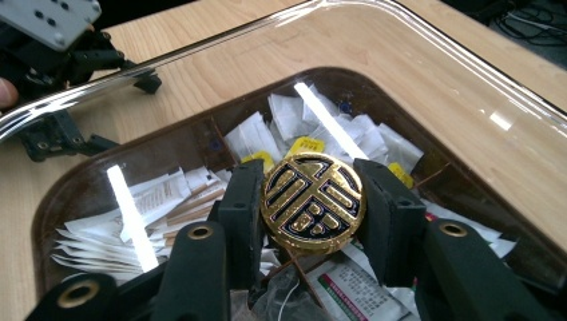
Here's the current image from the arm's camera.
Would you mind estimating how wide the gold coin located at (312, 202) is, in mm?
31 millimeters
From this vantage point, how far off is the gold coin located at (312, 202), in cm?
8.8 centimeters
